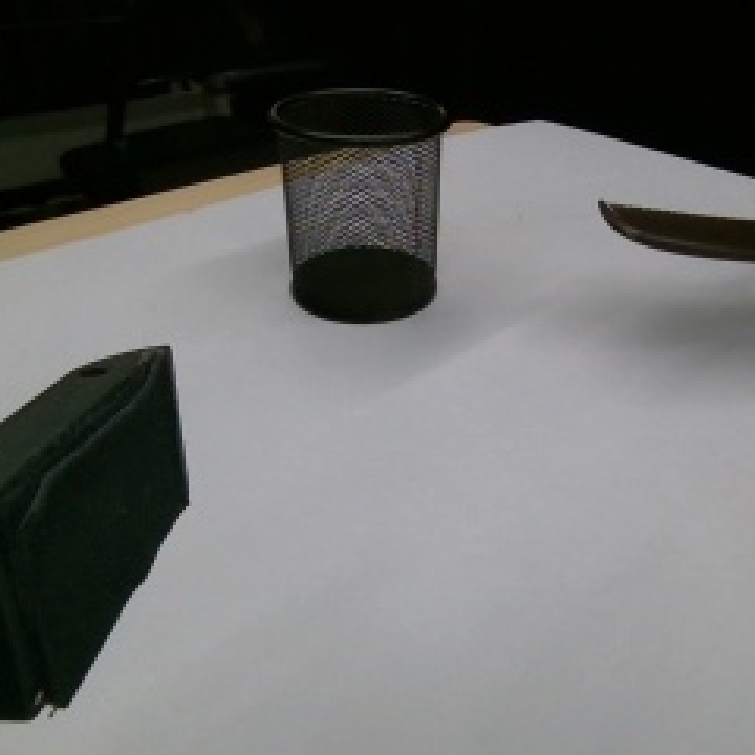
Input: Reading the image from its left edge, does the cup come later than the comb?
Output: no
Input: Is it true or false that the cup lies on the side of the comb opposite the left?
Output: false
